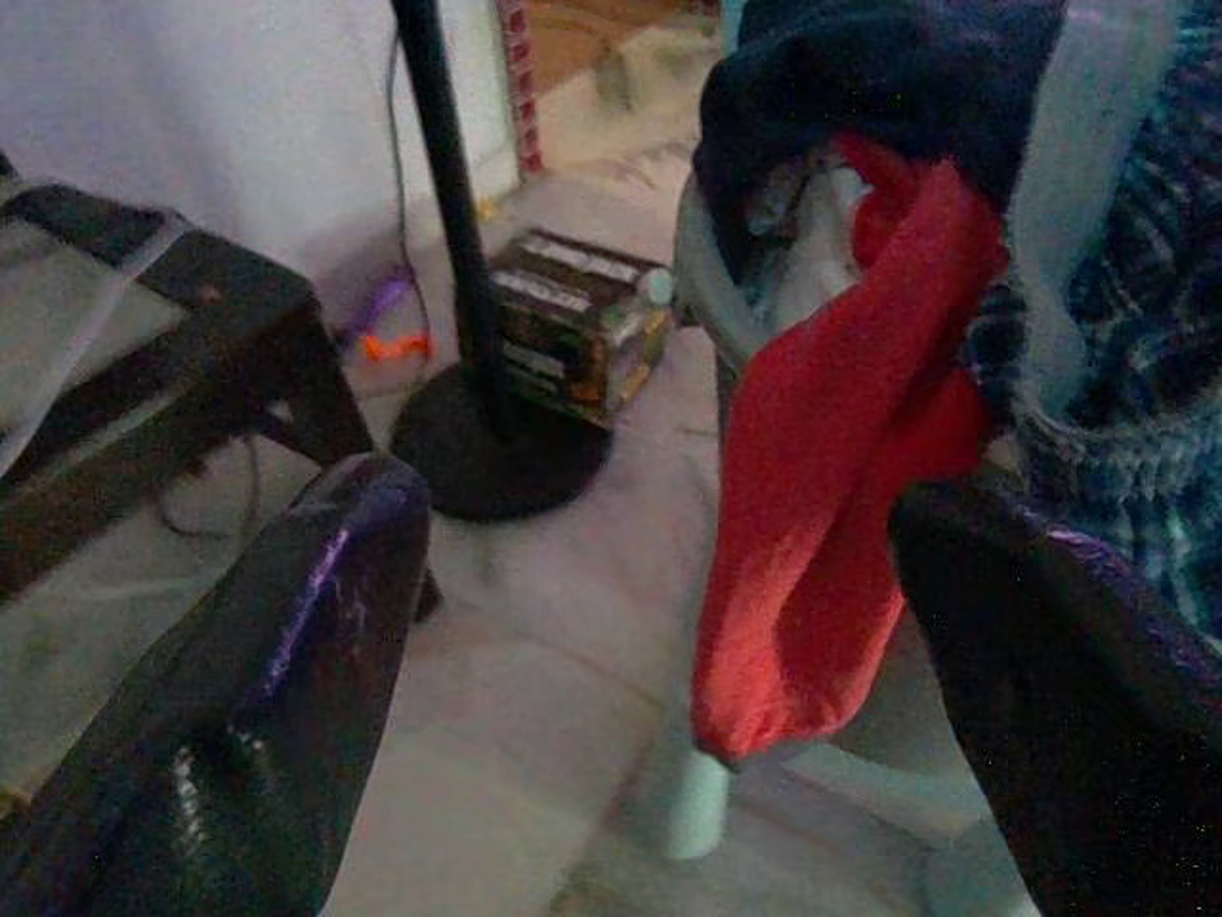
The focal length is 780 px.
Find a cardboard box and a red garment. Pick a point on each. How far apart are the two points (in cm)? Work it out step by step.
Cardboard box: pixel (583, 306), depth ~ 94.2 cm
Red garment: pixel (854, 409), depth ~ 22.4 cm
Offset in the image plane ~ 20.2 cm
Depth offset = 94.2 - 22.4 = 71.8 cm
Distance = sqrt(offset in the image plane**2 + depth offset**2) = sqrt(20.2**2 + 71.8**2) = 74.6 cm
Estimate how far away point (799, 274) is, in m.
0.261
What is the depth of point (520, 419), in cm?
100.9
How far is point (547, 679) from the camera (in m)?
0.793
